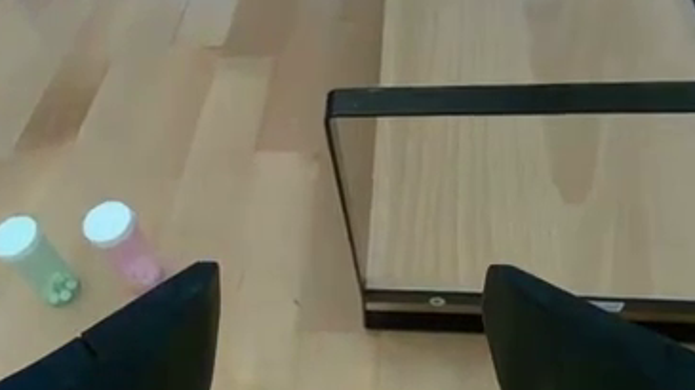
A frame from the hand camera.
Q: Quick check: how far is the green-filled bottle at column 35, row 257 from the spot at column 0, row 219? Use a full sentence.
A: The vector from the green-filled bottle at column 35, row 257 to the spot at column 0, row 219 has a length of 4 inches.
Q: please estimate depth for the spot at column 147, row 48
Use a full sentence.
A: The spot at column 147, row 48 lies at roughly 20 inches from the camera.
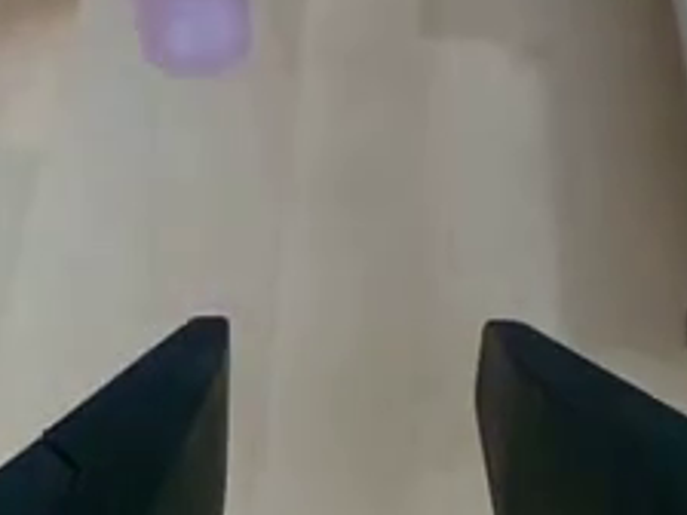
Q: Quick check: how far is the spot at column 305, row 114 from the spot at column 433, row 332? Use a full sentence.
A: The vector from the spot at column 305, row 114 to the spot at column 433, row 332 has a length of 4 inches.
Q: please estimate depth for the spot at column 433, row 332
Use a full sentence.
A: The spot at column 433, row 332 lies at roughly 13 inches from the camera.
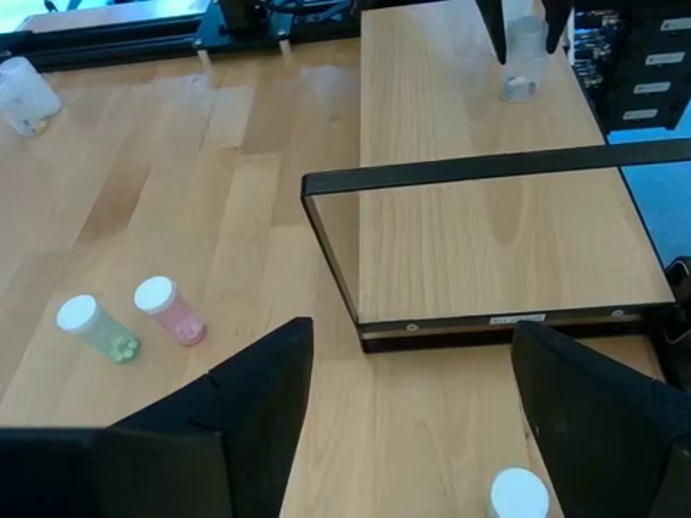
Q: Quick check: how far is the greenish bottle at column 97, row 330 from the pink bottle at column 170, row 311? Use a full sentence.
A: The vector from the greenish bottle at column 97, row 330 to the pink bottle at column 170, row 311 has a length of 2 inches.
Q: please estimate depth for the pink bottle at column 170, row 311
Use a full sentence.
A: The pink bottle at column 170, row 311 lies at roughly 13 inches from the camera.
